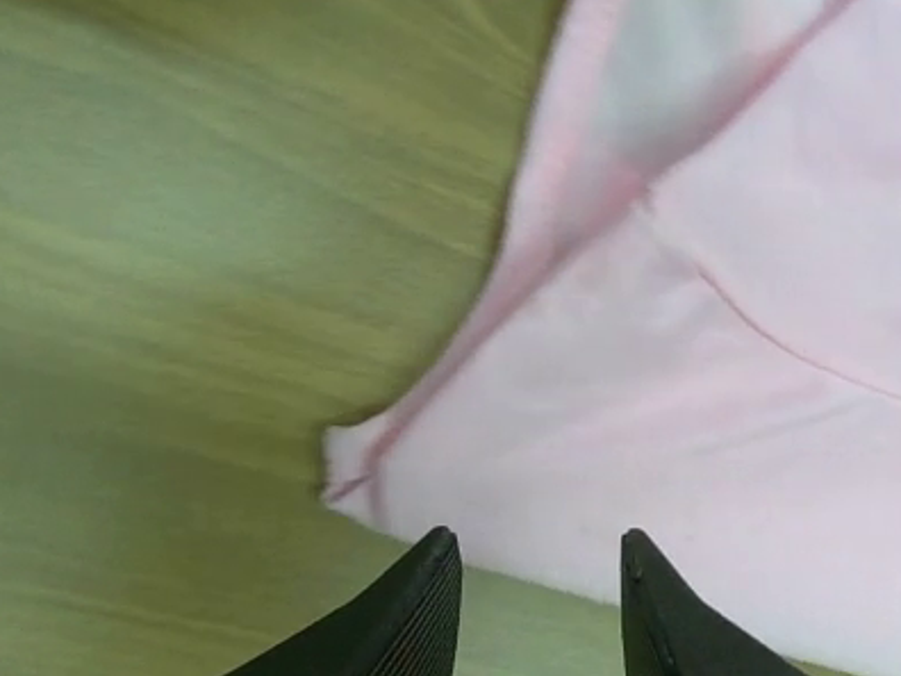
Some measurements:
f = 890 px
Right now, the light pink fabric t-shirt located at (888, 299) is 7.0 in from the gripper tips.
